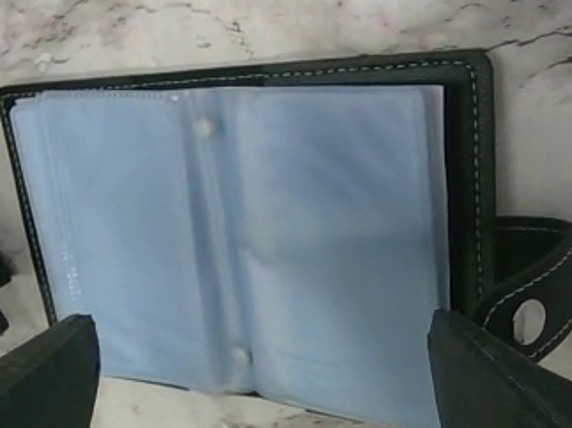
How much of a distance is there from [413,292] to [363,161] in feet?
0.113

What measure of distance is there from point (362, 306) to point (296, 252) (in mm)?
23

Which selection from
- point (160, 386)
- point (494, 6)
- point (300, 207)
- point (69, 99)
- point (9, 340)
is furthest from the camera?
point (9, 340)

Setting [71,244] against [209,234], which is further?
[71,244]

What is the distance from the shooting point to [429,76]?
159 mm

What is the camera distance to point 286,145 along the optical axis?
0.181 metres

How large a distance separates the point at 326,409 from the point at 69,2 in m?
0.143

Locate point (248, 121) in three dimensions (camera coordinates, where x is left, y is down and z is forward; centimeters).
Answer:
(1.0, -2.5, 18.6)

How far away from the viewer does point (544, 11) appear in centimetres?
15.2

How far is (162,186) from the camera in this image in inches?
8.03

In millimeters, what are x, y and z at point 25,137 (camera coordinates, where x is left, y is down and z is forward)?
(82, -24, 221)

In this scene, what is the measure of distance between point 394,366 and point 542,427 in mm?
99

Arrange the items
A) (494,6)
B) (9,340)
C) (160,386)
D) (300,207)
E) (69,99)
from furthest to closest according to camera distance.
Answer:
(9,340), (160,386), (69,99), (300,207), (494,6)

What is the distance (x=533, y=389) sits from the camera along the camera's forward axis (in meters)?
0.097

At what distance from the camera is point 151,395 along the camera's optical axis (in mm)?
249

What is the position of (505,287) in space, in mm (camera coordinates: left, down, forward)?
(-45, 15, 143)

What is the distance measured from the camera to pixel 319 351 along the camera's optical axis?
19.6cm

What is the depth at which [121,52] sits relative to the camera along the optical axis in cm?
20.6

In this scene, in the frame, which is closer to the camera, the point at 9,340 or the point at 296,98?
the point at 296,98

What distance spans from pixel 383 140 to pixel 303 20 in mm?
40

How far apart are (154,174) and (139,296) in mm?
43

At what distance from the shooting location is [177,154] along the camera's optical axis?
0.198m
